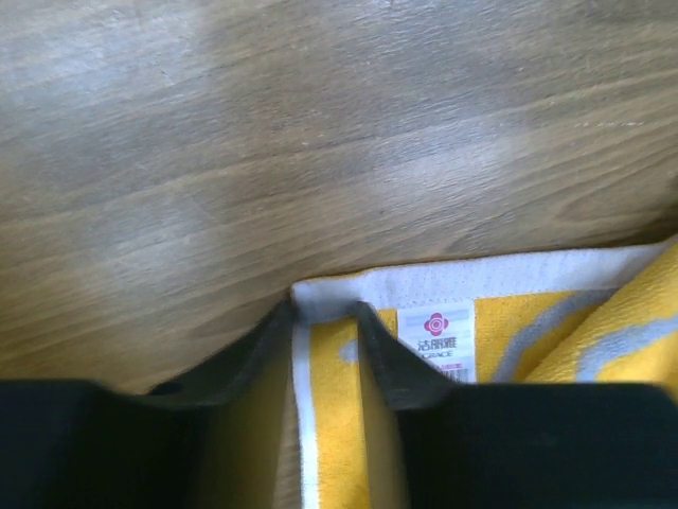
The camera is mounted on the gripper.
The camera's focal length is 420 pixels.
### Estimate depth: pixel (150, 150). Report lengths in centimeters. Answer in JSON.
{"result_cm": 12.2}

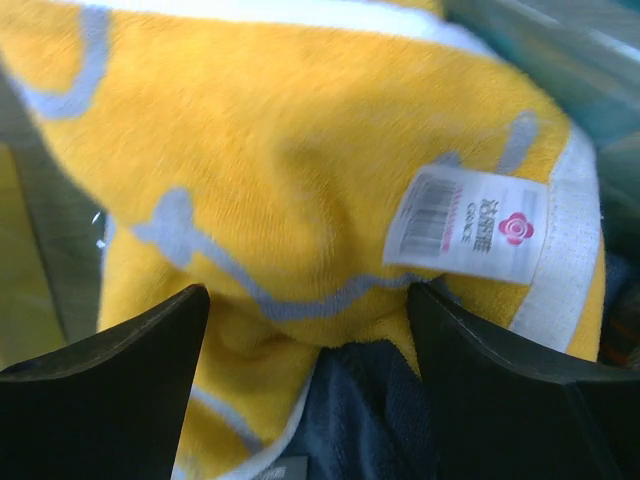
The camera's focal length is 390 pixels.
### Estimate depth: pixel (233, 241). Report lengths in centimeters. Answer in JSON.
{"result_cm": 11.8}

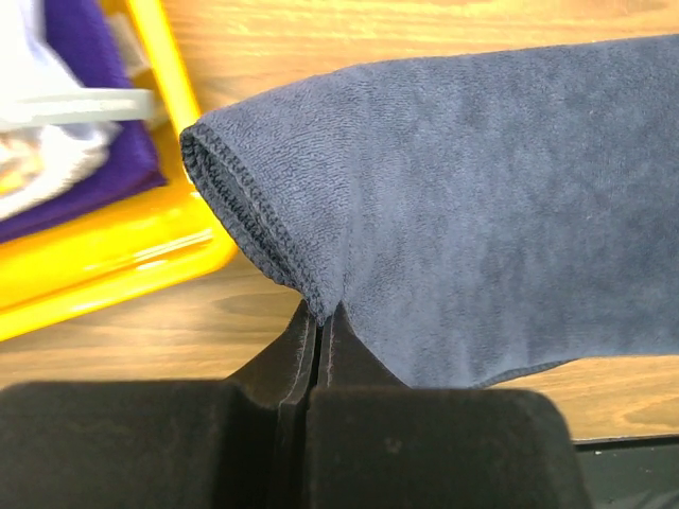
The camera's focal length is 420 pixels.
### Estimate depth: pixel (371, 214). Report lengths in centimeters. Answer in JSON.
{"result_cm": 13.5}

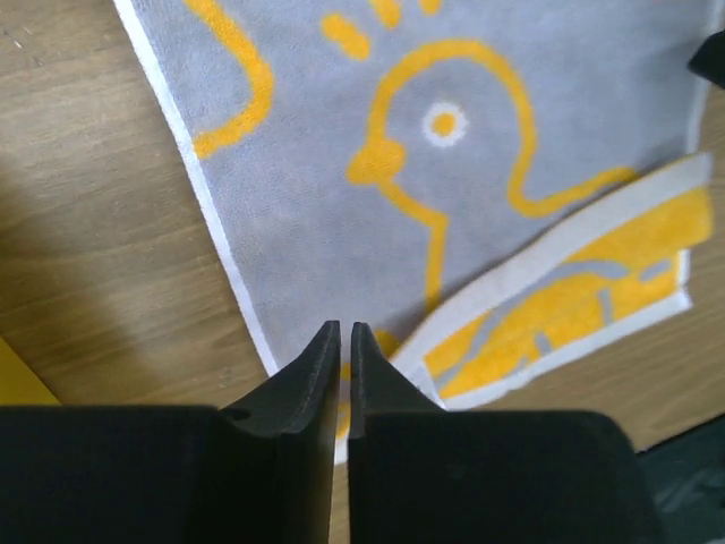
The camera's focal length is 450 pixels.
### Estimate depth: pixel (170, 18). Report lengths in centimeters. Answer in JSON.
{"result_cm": 15.4}

